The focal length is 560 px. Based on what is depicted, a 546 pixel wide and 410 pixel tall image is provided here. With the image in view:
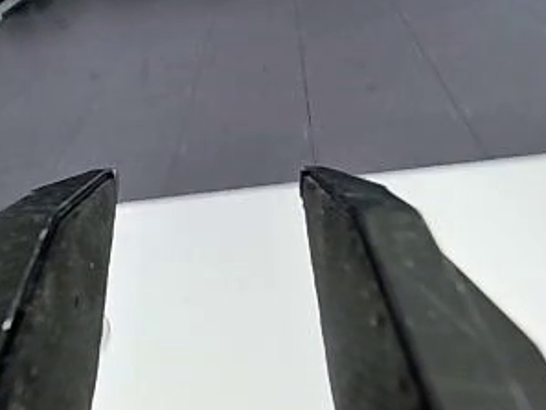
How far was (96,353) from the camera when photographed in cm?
8.4

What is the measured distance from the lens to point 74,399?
0.07 metres

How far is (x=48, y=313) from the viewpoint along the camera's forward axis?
0.07 meters

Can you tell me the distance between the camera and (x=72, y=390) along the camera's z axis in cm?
7.2

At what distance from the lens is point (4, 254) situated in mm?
66

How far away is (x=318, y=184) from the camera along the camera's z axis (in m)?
0.09

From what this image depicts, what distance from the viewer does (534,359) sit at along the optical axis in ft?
0.20
